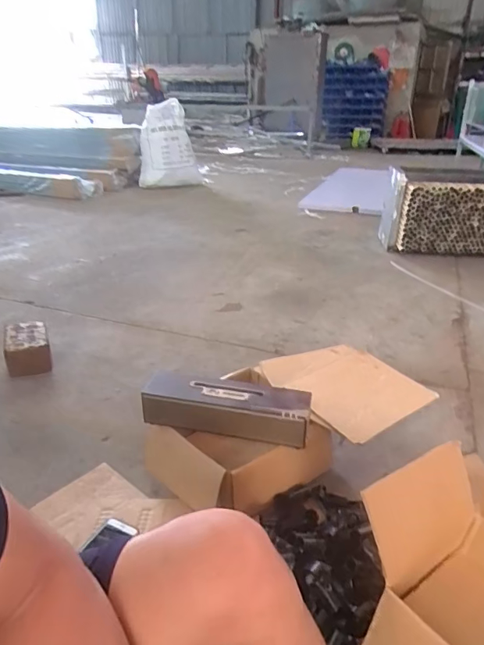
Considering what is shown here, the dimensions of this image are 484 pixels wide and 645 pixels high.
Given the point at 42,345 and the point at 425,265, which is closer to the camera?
the point at 42,345

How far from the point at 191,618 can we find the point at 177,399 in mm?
678

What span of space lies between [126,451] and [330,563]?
603 mm

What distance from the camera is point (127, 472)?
3.707 ft

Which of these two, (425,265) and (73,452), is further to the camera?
(425,265)

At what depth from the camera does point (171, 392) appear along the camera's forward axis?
1.064 m

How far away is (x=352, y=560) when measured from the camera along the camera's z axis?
2.694 ft

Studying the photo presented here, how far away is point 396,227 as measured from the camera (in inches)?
104.27

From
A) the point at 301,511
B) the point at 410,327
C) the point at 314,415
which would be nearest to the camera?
the point at 301,511

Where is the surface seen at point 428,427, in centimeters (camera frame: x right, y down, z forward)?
(50.7, 28.6, 125.8)

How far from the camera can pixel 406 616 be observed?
0.639 m

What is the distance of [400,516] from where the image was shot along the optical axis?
0.672 metres

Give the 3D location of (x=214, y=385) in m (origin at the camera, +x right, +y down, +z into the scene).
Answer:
(-0.065, 0.148, 1.086)

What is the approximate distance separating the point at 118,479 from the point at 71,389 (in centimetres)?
53.0

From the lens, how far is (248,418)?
3.326 ft

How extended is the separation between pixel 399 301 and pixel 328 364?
34.57 inches

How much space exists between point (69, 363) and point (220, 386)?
32.83 inches

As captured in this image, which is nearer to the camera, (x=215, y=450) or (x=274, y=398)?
(x=274, y=398)

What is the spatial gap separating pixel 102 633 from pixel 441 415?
3.837 ft

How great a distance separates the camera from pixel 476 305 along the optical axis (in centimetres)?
203.5

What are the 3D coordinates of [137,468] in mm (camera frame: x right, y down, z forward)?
(-257, 358, 1130)

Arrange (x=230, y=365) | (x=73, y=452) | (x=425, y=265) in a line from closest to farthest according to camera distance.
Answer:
(x=73, y=452)
(x=230, y=365)
(x=425, y=265)

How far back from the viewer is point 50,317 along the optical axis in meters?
2.024
